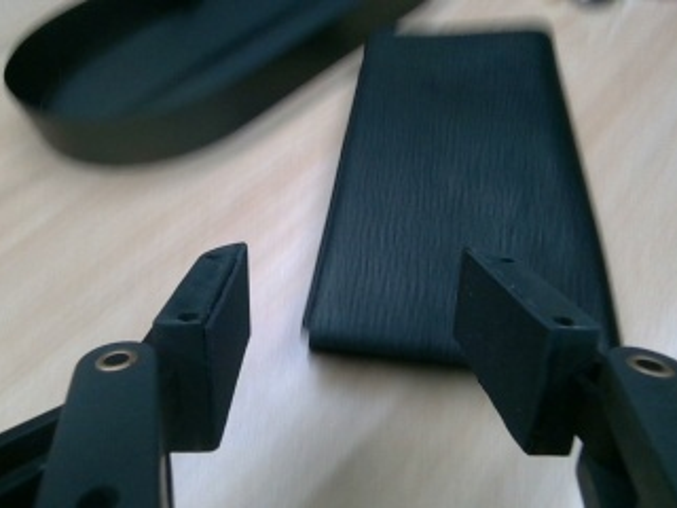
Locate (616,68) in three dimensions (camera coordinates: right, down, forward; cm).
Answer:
(14.2, -9.5, 24.3)

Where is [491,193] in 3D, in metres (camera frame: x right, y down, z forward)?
(0.061, -0.024, 0.187)

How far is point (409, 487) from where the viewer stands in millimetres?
132

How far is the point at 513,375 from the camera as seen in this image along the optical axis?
8.0cm

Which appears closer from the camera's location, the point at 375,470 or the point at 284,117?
the point at 375,470

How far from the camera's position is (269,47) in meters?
0.286

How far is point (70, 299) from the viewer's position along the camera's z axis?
0.582 feet

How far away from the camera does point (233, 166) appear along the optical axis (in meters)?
0.219

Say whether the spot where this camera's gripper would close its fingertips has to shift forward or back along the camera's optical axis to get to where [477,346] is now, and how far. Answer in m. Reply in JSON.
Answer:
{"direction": "back", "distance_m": 0.020}

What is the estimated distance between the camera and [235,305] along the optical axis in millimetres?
89

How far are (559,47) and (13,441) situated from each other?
0.294 meters

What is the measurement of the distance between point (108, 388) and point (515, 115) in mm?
207

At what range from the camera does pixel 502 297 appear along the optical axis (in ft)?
0.271

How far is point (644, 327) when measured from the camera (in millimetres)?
157

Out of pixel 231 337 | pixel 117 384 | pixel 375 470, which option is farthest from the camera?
pixel 375 470

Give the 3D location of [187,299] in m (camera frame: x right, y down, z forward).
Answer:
(-0.026, 0.008, 0.077)

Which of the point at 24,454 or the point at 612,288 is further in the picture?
the point at 612,288

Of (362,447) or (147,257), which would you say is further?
(147,257)

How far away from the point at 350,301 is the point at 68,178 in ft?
0.534

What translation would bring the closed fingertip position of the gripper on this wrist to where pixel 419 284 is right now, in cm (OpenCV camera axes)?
(2.5, 0.4, 5.0)

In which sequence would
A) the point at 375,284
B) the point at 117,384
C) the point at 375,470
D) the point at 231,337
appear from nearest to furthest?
the point at 117,384 < the point at 231,337 < the point at 375,470 < the point at 375,284

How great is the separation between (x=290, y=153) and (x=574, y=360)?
0.573 ft

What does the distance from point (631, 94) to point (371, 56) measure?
0.130 meters

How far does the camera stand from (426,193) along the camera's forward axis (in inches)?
7.41

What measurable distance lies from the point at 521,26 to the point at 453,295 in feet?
0.652

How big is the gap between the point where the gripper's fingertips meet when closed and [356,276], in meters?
0.053

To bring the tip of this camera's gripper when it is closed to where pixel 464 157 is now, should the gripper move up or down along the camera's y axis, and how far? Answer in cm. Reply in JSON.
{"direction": "up", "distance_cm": 4.8}
